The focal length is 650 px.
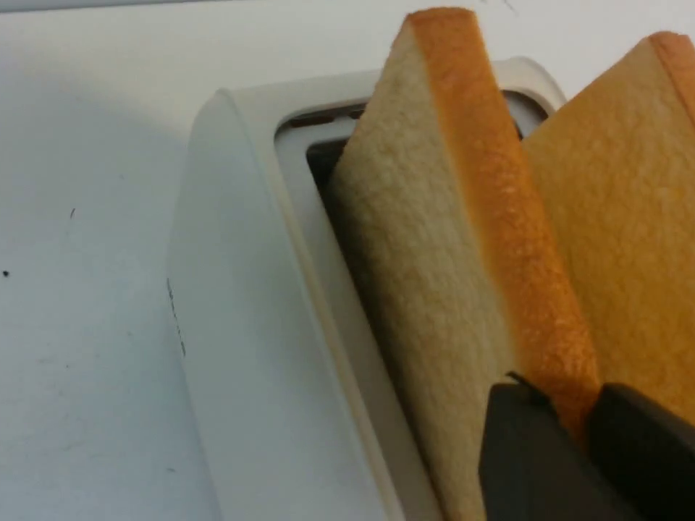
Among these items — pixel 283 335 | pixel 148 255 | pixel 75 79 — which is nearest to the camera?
pixel 283 335

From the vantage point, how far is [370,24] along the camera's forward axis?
1.473ft

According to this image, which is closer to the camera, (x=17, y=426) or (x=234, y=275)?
(x=234, y=275)

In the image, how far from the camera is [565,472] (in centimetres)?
9.1

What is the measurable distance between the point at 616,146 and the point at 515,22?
36.8cm

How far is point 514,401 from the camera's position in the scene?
0.355 ft

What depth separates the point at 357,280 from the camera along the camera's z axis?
0.170 m

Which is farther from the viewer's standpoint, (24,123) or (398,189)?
(24,123)

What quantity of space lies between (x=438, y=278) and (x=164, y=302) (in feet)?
0.709

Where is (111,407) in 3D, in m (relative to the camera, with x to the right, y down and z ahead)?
(-0.107, 0.067, 0.291)

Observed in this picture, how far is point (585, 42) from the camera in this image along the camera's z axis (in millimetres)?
512

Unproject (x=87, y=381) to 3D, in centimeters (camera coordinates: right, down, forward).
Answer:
(-11.9, 5.6, 29.3)

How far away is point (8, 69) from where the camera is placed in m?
0.349

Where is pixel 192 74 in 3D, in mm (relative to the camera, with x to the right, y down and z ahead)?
(-92, -111, 386)

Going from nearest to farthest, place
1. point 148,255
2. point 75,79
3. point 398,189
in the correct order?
point 398,189 < point 148,255 < point 75,79

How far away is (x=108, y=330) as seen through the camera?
0.305 meters

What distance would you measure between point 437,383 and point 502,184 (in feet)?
0.150

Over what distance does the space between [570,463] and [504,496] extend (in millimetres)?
11

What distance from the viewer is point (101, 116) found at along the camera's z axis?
0.355 meters

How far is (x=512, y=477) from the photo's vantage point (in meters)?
0.093

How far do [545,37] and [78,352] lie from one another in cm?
39.9

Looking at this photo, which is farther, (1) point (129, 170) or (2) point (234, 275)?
(1) point (129, 170)

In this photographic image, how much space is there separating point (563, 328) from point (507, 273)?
0.013 m
